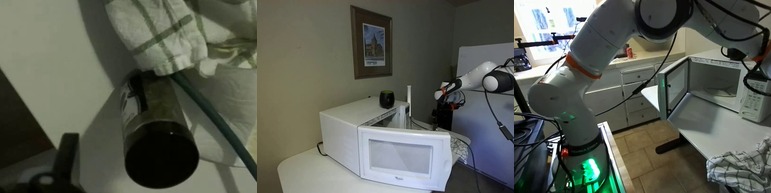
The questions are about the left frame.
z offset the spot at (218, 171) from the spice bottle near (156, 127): 5.2 inches
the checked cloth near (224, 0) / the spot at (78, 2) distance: 4.0 inches
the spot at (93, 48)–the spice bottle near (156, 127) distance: 3.7 inches
